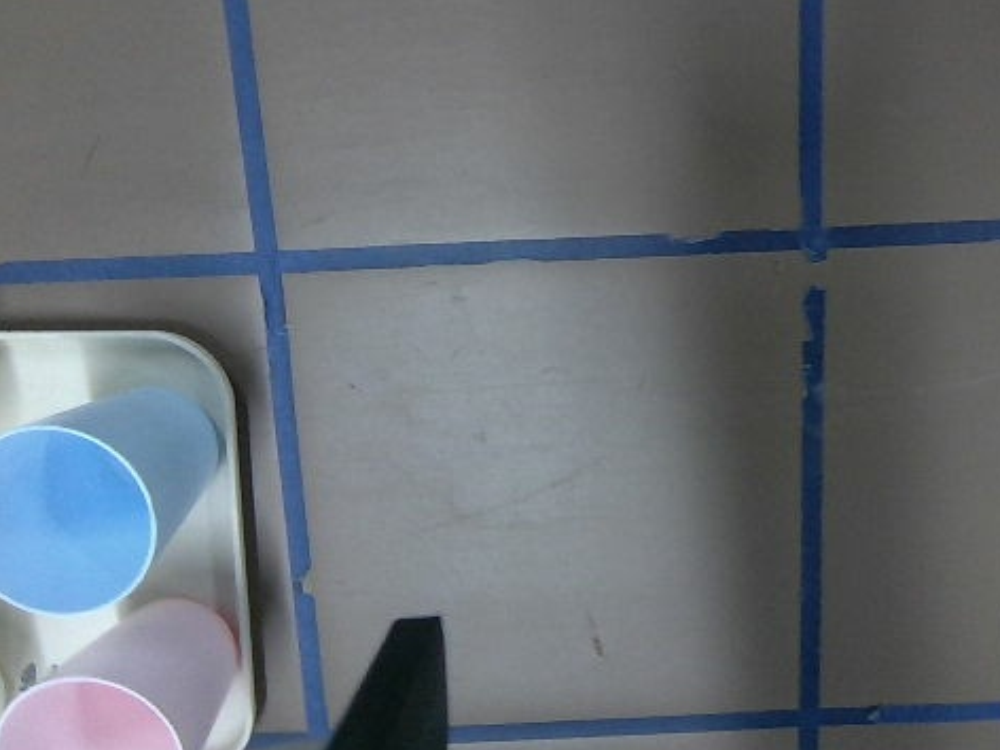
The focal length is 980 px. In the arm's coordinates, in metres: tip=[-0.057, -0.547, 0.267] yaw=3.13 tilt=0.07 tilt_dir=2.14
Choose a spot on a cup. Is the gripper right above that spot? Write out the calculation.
Cup: at (77, 494)
Spot straight below the gripper: (654, 306)
Gap right in the image ≈ -0.253 m
Gap up in the image ≈ -0.073 m
Image right, in the arm's axes = (cos(yaw), sin(yaw)) = (cos(3.13), sin(3.13)) = (-1.000, 0.012)
Image up, in the arm's axes = (-sin(yaw), cos(yaw)) = (-0.012, -1.000)
Move = gap right · image right + gap up · image up = -0.253 · (-1.000, 0.012) + (-0.073) · (-0.012, -1.000) = (0.254, 0.070) m
Goal = tip + move = (-0.057, -0.547) + (0.254, 0.070) = (0.197, -0.477) m
Distance to move = √(0.254² + 0.070²) = 0.263 m
Lined up (within 0.02 m)? 0.263 ≥ 0.02, so no
